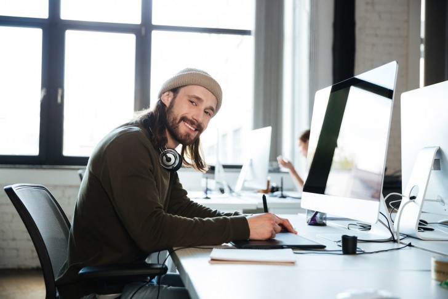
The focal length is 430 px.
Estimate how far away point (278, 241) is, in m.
1.267
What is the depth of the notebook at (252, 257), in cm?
107.9
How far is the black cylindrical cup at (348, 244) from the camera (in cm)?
121.4
